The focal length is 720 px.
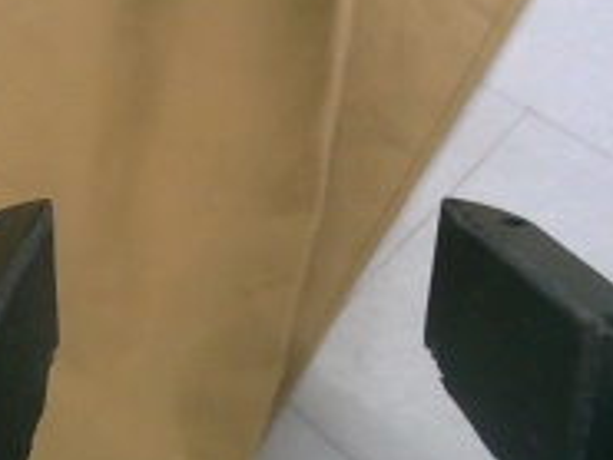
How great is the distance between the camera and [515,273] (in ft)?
0.28

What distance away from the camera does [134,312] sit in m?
0.15

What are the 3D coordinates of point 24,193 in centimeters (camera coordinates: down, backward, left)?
(-0.8, -15.9, 6.5)

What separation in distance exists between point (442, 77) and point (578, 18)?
0.139ft

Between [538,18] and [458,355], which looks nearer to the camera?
[458,355]

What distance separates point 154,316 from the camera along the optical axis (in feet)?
0.49

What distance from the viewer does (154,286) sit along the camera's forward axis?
15.4 centimetres

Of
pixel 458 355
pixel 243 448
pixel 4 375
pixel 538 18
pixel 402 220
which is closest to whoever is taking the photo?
pixel 4 375

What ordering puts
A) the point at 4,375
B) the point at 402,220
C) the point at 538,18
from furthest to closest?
the point at 538,18, the point at 402,220, the point at 4,375

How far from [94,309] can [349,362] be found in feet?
0.18

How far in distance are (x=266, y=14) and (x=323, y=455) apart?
113 millimetres

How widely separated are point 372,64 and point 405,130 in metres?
0.02

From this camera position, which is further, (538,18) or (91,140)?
(538,18)

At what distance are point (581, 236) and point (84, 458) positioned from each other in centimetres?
11.4

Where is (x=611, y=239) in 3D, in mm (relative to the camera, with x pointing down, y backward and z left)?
(2, -167, -63)

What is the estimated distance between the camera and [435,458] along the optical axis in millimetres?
141

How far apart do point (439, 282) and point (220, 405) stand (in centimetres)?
6.0

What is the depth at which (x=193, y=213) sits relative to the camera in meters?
0.16

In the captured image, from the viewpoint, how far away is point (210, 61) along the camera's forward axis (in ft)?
0.60

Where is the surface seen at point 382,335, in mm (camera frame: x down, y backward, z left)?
(22, -153, -15)

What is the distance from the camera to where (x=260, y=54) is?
0.18 metres

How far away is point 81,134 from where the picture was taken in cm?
16.7

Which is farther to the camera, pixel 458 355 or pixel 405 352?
pixel 405 352
